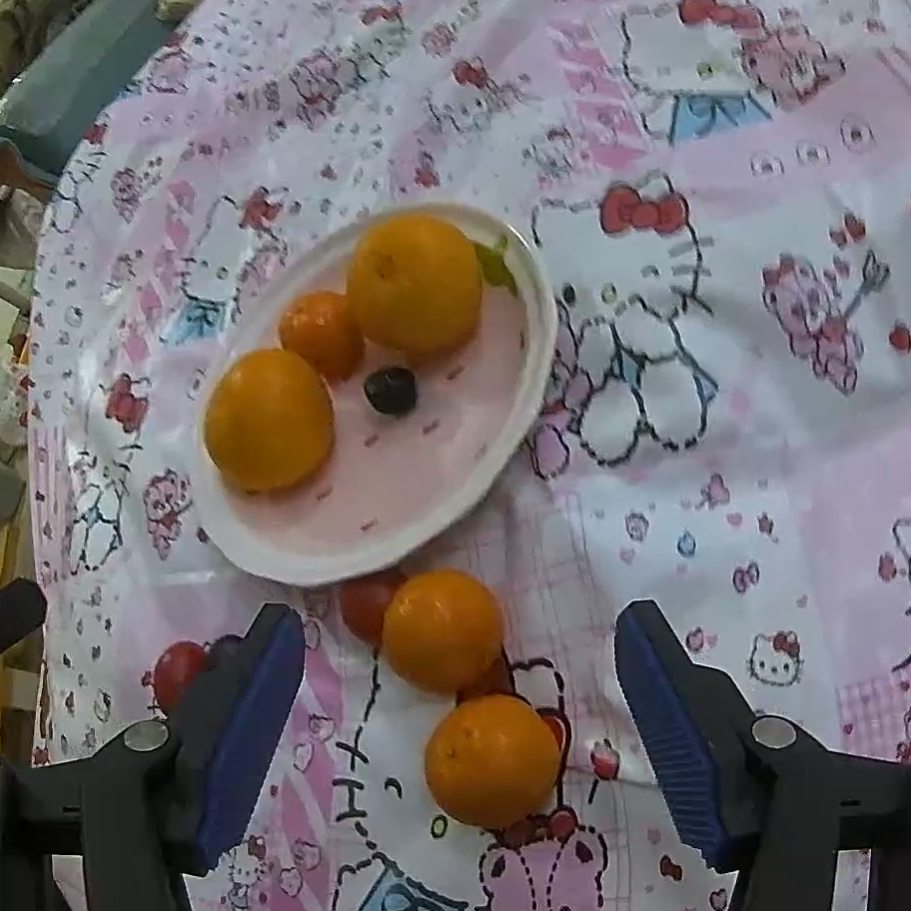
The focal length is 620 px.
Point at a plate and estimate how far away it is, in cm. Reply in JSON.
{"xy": [392, 484], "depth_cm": 26.5}
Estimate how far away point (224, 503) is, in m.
0.28
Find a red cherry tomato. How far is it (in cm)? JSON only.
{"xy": [181, 660], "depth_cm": 25.4}
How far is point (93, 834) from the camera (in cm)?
5.4
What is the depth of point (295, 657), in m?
0.11
